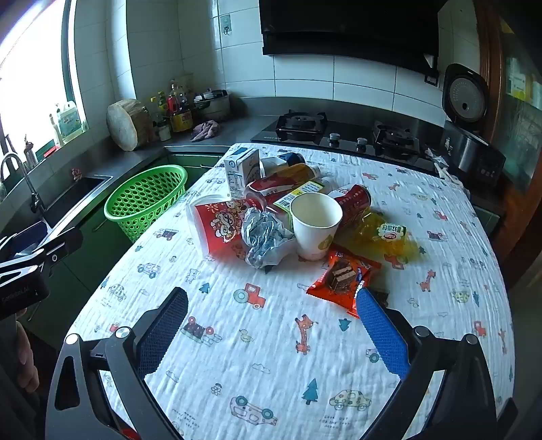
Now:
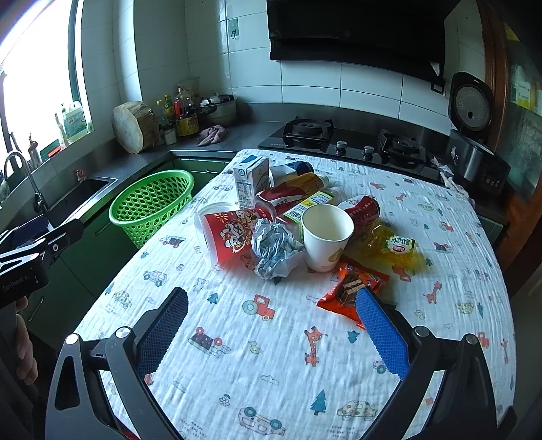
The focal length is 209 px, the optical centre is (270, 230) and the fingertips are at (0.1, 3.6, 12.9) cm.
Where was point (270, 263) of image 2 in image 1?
[260, 252]
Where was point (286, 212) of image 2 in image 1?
[276, 201]
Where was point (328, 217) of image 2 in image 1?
[317, 205]
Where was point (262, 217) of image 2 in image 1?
[252, 206]
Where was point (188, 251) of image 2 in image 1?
[181, 243]
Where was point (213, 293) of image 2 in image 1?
[205, 283]
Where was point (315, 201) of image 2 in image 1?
[305, 190]
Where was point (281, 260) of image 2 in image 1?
[271, 249]
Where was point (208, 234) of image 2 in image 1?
[199, 225]
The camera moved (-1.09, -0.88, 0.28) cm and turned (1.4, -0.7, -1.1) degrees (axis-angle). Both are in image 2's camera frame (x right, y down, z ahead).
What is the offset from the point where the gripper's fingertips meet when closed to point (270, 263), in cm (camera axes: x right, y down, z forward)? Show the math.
In image 1: (260, 252)
Lens distortion: small
Without the rotation = (260, 252) rotated by (-1.4, 0.7, 1.1) degrees = (262, 257)
Parallax in x = 262 - 270 = -8 px, too small to triangulate
Estimated depth ≈ 28.8 cm
Right of the camera ≈ 0.0 cm
Down from the camera ≈ 4.7 cm
Offset = (right, down, depth) - fingertips = (0.0, 4.7, 28.8) - (0.1, 3.6, 12.9) = (-0.1, 1.1, 15.9) cm
Would closing now pinch that exact spot? no
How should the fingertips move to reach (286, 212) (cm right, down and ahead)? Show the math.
In image 1: (276, 201)
Lens distortion: small
Without the rotation = (276, 201) rotated by (-1.4, 0.7, 1.1) degrees = (279, 206)
Parallax in x = 279 - 286 = -7 px, too small to triangulate
Estimated depth ≈ 33.4 cm
Right of the camera = (x - centre x) · depth / focal length = (286 - 270) · 33.4 / 209 = 2.6 cm
Down from the camera = (y - centre y) · depth / focal length = (212 - 230) · 33.4 / 209 = -2.9 cm
Offset = (right, down, depth) - fingertips = (2.6, -2.9, 33.4) - (0.1, 3.6, 12.9) = (2.5, -6.5, 20.5) cm
Would closing now pinch that exact spot? no
